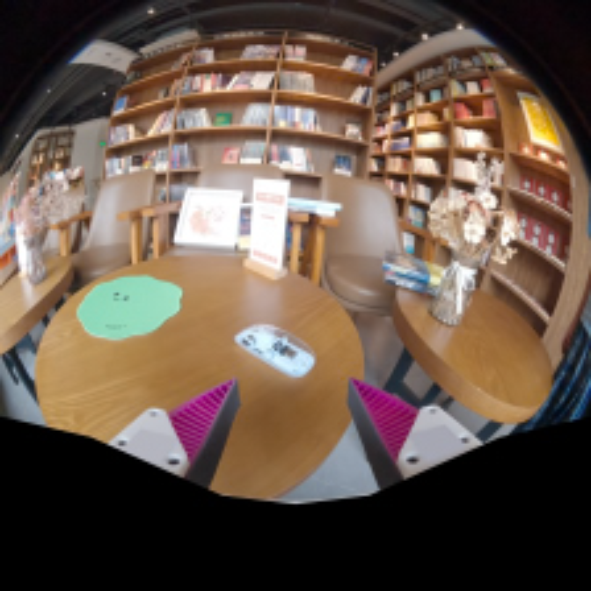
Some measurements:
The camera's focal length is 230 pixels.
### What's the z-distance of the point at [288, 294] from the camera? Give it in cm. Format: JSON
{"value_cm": 46.7}

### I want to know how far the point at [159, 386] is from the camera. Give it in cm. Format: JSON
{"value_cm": 22.4}

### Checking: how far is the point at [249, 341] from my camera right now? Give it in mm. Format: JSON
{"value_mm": 309}

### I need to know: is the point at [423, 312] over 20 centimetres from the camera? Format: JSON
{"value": true}

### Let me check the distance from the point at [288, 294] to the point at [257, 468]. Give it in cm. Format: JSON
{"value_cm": 34.3}

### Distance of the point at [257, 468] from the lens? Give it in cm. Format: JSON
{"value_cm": 16.4}

